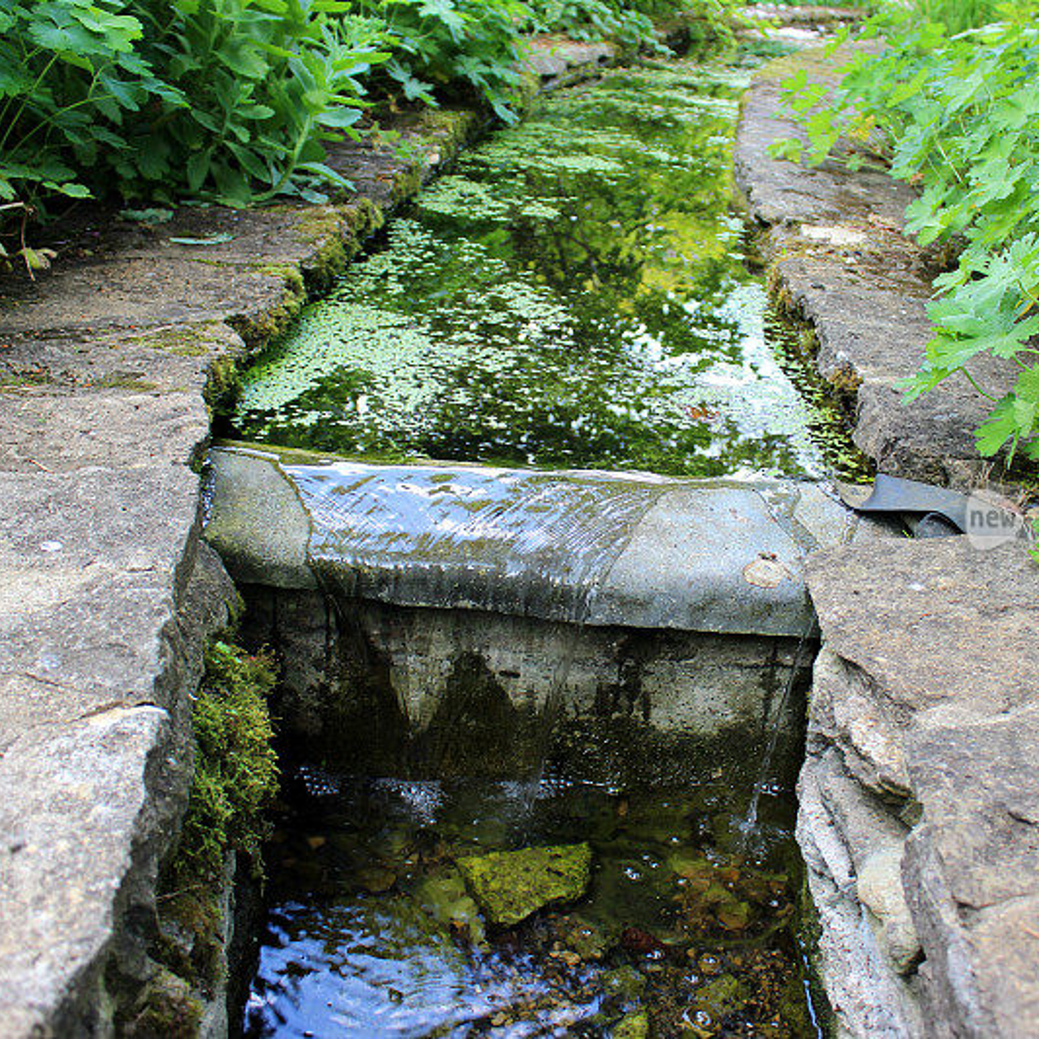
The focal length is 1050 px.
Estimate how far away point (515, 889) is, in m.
2.123
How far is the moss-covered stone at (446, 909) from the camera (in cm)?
206.2
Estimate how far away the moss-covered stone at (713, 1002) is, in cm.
191.5
